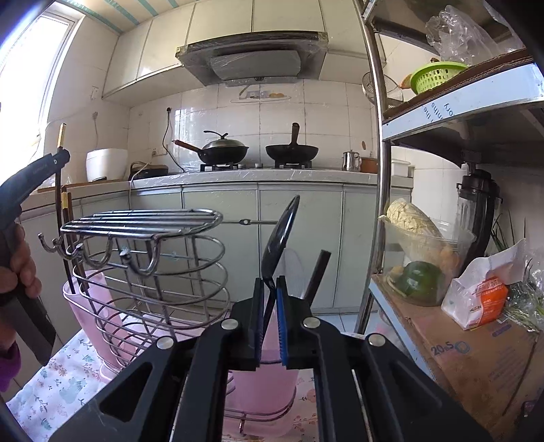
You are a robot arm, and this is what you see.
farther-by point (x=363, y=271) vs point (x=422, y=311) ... 706 mm
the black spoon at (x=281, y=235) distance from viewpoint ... 132 mm
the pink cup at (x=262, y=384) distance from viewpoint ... 126 mm
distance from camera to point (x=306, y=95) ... 1334 mm
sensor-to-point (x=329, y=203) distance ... 957 mm
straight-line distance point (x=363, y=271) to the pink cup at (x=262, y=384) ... 1033 mm
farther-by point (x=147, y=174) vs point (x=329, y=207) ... 209 mm
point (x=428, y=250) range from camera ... 366 mm
